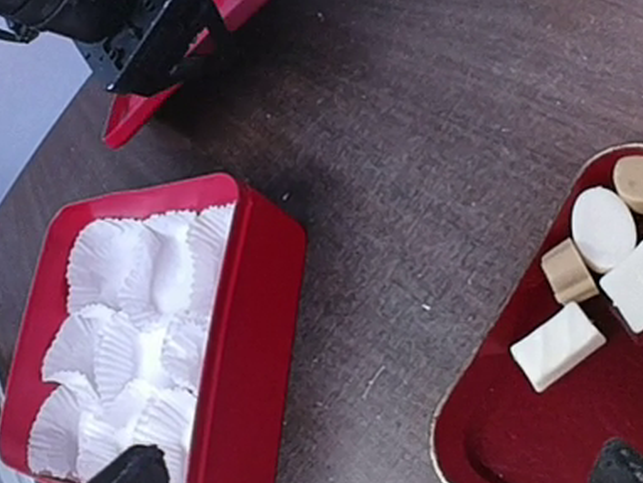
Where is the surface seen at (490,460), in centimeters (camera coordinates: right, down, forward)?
(6.9, 9.4, 22.4)

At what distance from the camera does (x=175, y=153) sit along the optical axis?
430 millimetres

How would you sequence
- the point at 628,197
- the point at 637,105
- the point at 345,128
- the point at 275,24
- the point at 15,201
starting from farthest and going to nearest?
the point at 15,201
the point at 275,24
the point at 345,128
the point at 637,105
the point at 628,197

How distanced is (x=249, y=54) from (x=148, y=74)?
15.8cm

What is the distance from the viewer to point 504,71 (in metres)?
0.296

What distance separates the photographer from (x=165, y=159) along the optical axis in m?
0.434

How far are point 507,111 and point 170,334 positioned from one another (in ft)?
0.740

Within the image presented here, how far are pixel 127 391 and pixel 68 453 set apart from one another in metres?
0.077

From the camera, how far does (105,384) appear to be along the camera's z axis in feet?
1.093

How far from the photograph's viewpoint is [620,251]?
21.0 cm

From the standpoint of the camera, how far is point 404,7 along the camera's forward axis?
0.358 metres

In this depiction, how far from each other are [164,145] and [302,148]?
14.3cm

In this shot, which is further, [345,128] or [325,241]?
[345,128]

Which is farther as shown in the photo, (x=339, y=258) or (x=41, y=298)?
(x=41, y=298)

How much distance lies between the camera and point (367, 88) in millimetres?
347

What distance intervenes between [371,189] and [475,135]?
6.5cm

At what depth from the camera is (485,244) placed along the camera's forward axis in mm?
266

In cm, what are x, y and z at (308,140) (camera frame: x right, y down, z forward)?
(-0.8, -6.3, 35.6)

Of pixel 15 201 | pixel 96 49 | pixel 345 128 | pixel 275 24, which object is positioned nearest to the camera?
pixel 96 49

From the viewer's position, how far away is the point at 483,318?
253 millimetres

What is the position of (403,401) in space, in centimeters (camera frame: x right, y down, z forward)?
(3.7, 7.5, 25.8)

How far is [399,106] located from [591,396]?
0.197m

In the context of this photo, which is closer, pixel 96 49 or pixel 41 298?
pixel 96 49
